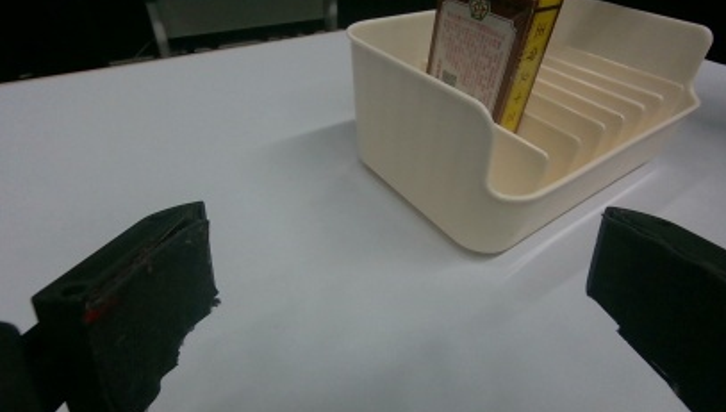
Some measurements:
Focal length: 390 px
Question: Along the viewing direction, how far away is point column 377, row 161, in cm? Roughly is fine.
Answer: 25 cm

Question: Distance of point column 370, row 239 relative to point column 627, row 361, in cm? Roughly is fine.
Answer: 14 cm

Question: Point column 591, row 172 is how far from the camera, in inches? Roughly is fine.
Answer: 8 in

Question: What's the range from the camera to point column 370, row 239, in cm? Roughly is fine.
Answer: 23 cm

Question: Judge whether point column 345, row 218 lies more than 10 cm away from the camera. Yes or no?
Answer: Yes

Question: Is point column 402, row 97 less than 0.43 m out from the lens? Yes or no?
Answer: Yes

